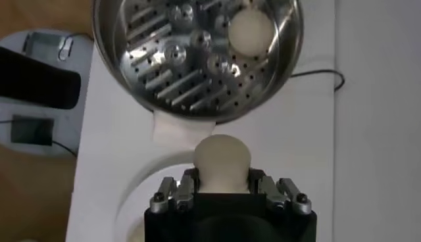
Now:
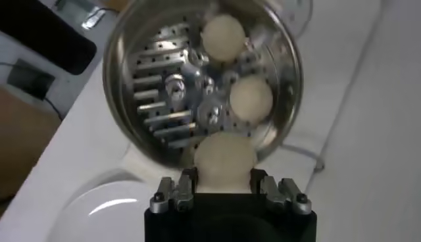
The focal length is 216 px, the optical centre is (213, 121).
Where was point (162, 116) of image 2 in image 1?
[173, 84]
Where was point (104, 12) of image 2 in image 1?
[71, 39]
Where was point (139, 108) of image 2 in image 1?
[148, 84]
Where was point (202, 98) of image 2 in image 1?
[204, 52]
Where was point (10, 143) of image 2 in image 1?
[40, 199]
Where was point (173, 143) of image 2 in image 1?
[194, 106]
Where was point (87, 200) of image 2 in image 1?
[135, 202]
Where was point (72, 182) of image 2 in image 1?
[114, 192]
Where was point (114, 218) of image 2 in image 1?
hidden
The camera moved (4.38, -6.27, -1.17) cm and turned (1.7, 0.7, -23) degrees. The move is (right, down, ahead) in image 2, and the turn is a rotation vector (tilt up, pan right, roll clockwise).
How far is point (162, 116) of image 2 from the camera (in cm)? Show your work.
Match in image 1: (173, 84)
Lens distortion: small
With the camera's turn undone = (173, 84) rotated by (-1.7, -0.7, 23) degrees = (187, 77)
Disparity in y = 77 - 116 = -39 px
Pixels from centre = 77 - 121 = -44 px
Depth = (focal length * move down - pixels from centre * move ahead) / disparity = (216 * (-6.27) - (-44) * (-1.17)) / (-39) = (-1354.32 - 51.48) / (-39) = -1405.8 / (-39) = 36.0 cm
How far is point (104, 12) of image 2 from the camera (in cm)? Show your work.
Match in image 1: (71, 39)
Lens distortion: small
With the camera's turn undone = (71, 39) rotated by (-1.7, -0.7, 23) degrees = (111, -3)
Disparity in y = -3 - 12 = -15 px
Pixels from centre = -3 - 121 = -124 px
Depth = (focal length * move down - pixels from centre * move ahead) / disparity = (216 * (-6.27) - (-124) * (-1.17)) / (-15) = (-1354.32 - 145.08) / (-15) = -1499.4 / (-15) = 100.0 cm
